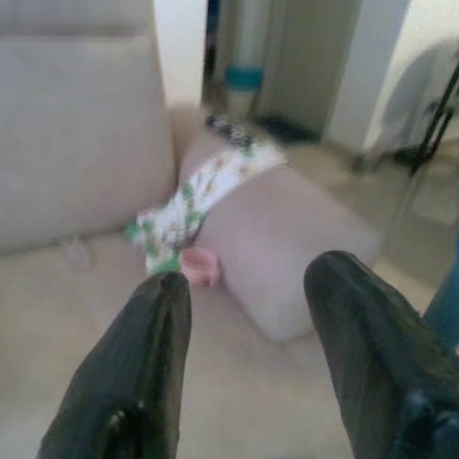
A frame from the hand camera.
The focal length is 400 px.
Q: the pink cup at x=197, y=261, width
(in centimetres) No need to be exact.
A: 7
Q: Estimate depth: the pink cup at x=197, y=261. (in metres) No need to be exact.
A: 0.80
